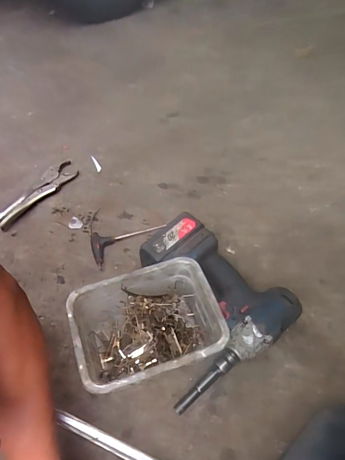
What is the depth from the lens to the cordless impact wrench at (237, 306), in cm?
51.2
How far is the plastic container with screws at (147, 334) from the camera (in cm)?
47.4
